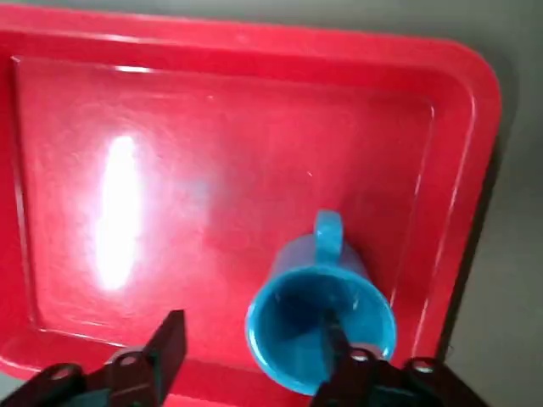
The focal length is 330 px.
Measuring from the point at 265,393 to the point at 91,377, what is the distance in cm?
17.8

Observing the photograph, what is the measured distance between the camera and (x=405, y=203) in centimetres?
21.5

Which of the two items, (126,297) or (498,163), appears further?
(126,297)

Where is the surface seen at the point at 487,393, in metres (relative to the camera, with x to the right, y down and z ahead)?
(0.160, 0.141, 0.244)

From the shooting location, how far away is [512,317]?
0.227 m

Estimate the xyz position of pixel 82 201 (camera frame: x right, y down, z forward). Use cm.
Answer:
(-14.2, -0.3, 24.4)

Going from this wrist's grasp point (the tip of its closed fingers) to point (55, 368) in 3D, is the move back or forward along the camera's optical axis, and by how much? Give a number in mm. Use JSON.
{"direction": "back", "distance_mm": 59}

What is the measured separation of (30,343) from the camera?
0.873 ft

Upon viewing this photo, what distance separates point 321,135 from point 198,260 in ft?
0.416

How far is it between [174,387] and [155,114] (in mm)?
200

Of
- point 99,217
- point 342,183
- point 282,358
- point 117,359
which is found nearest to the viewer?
point 117,359

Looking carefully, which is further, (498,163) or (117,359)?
(498,163)

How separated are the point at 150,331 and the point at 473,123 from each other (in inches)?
10.56

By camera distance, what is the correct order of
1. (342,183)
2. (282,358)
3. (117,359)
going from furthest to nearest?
(342,183) > (282,358) > (117,359)

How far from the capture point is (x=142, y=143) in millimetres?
227

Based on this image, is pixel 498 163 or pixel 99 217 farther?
pixel 99 217

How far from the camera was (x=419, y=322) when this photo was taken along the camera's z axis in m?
0.205

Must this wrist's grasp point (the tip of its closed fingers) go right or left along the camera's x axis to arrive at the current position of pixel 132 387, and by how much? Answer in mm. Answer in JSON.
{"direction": "left", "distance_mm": 28}

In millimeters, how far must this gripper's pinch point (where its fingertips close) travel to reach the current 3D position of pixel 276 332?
49

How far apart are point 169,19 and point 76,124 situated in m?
0.104

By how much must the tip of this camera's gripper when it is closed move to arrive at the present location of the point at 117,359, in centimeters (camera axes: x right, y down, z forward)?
(-4.0, -0.6, -5.3)

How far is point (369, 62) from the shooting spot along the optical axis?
6.74 inches

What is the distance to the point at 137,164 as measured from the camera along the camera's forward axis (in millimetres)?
232

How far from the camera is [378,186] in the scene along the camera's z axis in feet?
0.704

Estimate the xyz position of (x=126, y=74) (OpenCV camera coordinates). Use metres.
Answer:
(-0.097, -0.087, 0.217)

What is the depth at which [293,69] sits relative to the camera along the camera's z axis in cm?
19.1

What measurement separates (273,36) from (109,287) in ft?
0.721
